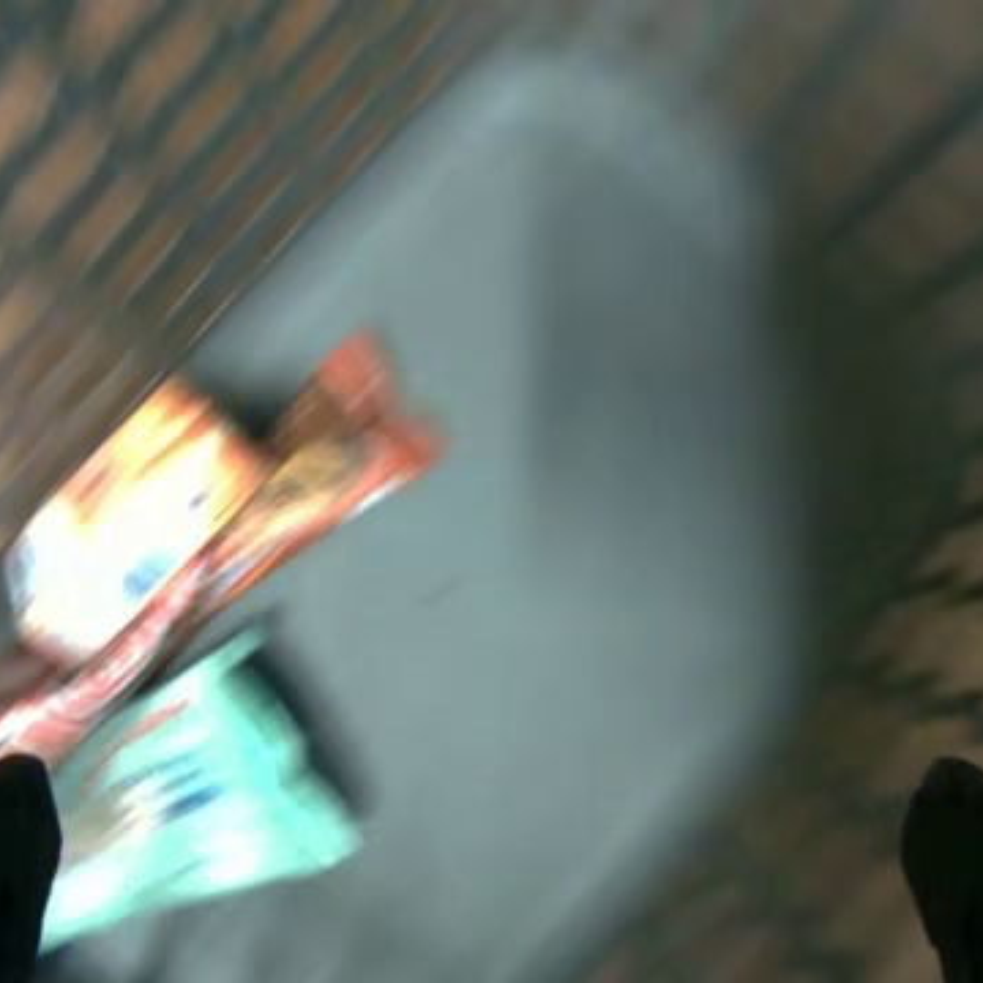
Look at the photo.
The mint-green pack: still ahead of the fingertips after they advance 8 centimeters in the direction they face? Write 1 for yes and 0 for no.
1
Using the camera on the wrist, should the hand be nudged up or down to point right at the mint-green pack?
down
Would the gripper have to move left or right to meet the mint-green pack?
left
